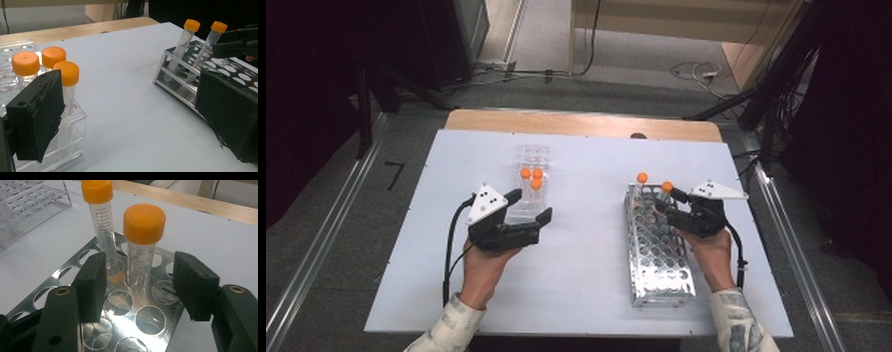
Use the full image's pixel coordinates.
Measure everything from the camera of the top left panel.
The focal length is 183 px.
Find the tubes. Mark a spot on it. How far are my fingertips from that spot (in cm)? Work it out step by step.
Where the fingertips would meet: pixel (126, 90), depth ≈ 11.4 cm
Tubes: pixel (54, 60), depth ≈ 15.4 cm
Forward = object depth - fingertip depth = 15.4 - 11.4 = 4.0 cm
Right of the fingertips ≈ -5.7 cm
Down from the fingertips ≈ -2.3 cm
Straight-line distance = sqrt(forward^2 + right^2 + down^2) = sqrt(4.0^2 + (-5.7)^2 + (-2.3)^2) = 7.3 cm
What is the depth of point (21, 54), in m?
0.147
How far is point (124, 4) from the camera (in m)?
1.841
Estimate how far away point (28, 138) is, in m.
0.065
